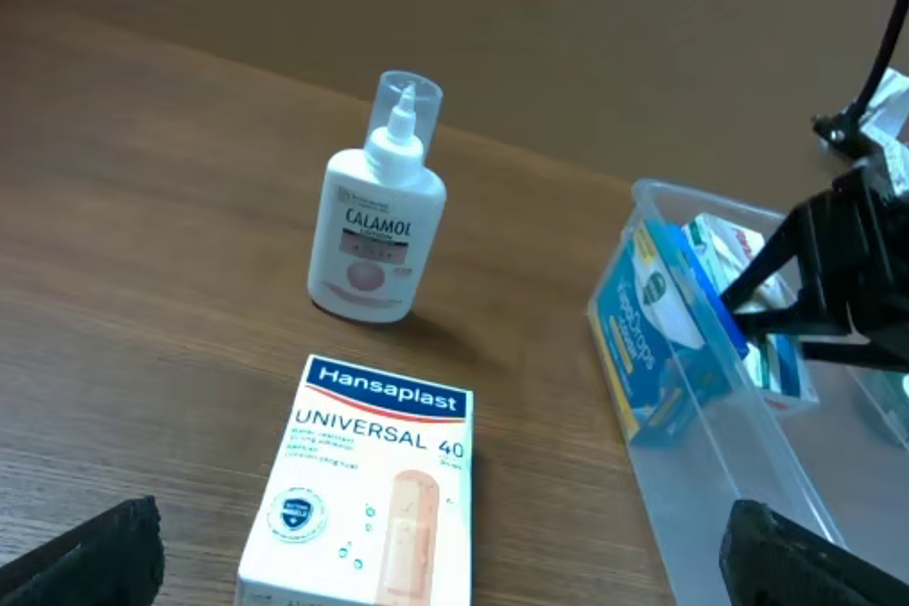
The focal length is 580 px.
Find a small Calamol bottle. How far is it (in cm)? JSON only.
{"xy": [382, 194], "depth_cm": 28.7}
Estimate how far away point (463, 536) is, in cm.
22.4
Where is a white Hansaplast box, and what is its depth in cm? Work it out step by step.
Location: (355, 571)
Endpoints: (268, 485), (471, 522)
Size in pixels = √((471 − 268)² + (522 − 485)²) = 206 px
True size ≈ 7.9 cm
Depth = focal length × true size ÷ size in pixels = 580 × 7.9 ÷ 206 = 22.2 cm
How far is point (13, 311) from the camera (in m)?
0.286
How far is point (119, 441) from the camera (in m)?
0.252
